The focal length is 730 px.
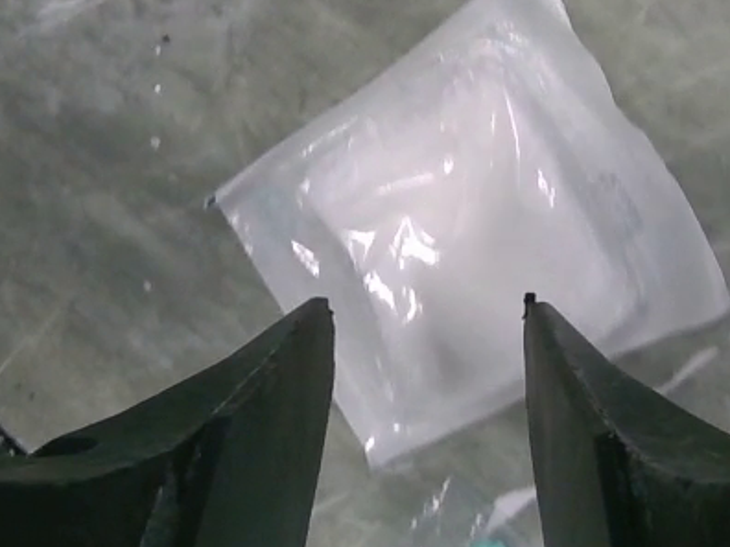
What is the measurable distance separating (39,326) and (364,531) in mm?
122

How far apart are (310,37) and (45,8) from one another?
0.266 ft

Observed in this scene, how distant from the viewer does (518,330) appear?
194 mm

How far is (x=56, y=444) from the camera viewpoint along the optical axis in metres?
0.084

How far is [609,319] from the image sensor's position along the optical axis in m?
0.187

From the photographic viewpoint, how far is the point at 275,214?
21.0 cm

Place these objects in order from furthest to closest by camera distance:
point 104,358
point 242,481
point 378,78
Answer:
1. point 104,358
2. point 378,78
3. point 242,481

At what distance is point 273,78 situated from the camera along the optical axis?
0.654ft

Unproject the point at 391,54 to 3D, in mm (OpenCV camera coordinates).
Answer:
(7, -58, 188)

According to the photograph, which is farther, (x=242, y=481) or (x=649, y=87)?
(x=649, y=87)

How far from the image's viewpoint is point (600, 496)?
0.226 ft

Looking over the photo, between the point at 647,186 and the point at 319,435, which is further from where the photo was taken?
the point at 647,186

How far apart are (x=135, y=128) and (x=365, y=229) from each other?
7.5 cm

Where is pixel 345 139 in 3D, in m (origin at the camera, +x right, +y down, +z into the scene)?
(-0.005, -0.037, 0.197)

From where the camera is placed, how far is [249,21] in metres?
0.197

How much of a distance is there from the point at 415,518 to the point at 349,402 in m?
0.042

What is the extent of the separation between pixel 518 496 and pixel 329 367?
95 millimetres

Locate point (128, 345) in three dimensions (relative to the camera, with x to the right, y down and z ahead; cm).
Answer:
(-7.3, 2.2, 23.8)

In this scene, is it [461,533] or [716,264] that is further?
[461,533]

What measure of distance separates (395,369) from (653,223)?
0.083 metres

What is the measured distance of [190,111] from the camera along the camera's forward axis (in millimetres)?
210

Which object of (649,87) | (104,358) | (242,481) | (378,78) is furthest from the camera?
(104,358)

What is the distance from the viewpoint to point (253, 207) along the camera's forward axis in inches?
8.32
